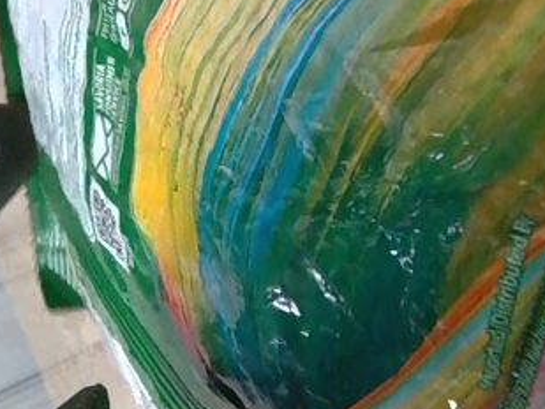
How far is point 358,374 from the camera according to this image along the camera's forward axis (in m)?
0.067

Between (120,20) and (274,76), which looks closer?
(274,76)

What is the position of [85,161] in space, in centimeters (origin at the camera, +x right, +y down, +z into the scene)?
(-2.8, -0.7, 10.6)

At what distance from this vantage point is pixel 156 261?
9.0cm

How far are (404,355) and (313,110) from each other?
2.4cm

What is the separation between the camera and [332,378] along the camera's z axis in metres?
0.069

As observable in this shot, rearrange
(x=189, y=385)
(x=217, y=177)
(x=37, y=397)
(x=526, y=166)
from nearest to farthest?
(x=526, y=166), (x=217, y=177), (x=189, y=385), (x=37, y=397)

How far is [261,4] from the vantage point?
6.7cm

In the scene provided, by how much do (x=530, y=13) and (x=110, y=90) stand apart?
2.35 inches

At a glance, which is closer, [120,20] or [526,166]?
[526,166]

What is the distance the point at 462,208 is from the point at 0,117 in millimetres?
147

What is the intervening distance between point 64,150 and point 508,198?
8.3 centimetres

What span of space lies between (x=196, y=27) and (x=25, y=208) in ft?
0.830

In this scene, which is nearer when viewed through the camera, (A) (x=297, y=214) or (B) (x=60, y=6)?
(A) (x=297, y=214)

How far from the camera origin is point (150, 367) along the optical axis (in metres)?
0.112

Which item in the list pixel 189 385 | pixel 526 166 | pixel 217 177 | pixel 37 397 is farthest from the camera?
pixel 37 397

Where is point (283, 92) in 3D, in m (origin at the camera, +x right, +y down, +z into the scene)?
(0.001, -0.010, 0.065)

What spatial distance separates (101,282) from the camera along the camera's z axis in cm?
12.3

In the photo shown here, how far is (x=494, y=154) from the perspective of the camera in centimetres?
5.4

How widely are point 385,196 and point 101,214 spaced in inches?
2.28

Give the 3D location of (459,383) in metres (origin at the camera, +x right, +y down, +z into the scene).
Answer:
(0.017, 0.016, 0.063)

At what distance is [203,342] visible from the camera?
0.085 m

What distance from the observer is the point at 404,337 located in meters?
0.063
